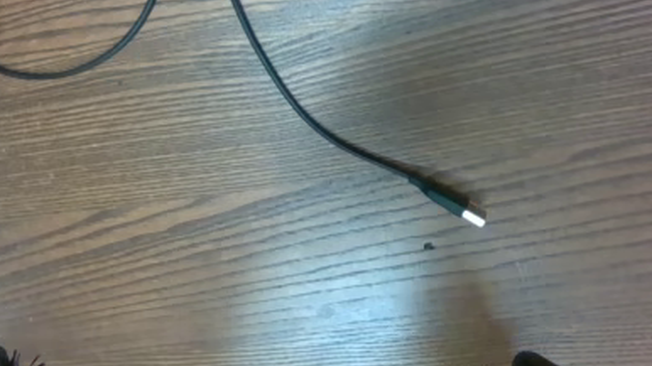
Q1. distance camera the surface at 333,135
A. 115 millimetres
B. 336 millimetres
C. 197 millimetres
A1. B.

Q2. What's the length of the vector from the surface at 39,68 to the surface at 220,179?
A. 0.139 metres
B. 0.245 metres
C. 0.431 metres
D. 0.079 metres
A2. A.

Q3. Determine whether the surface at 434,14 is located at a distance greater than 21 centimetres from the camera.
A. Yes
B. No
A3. A.

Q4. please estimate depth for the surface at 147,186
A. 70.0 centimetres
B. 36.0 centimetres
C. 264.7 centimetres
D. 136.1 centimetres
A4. B.

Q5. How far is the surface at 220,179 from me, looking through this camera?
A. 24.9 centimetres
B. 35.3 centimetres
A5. B.

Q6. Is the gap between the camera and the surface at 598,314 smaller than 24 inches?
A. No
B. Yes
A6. B.

